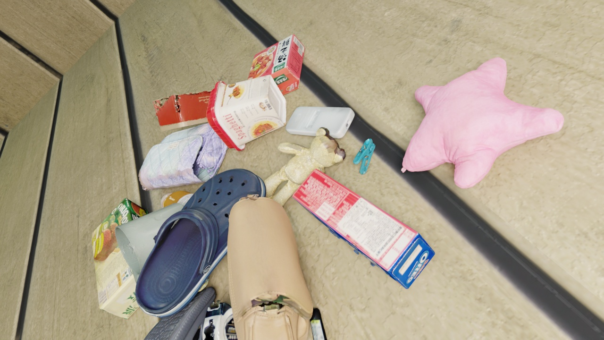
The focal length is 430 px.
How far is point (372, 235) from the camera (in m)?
0.526
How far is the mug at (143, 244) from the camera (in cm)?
70.8
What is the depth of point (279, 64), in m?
0.890
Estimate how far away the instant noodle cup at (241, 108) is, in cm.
83.2
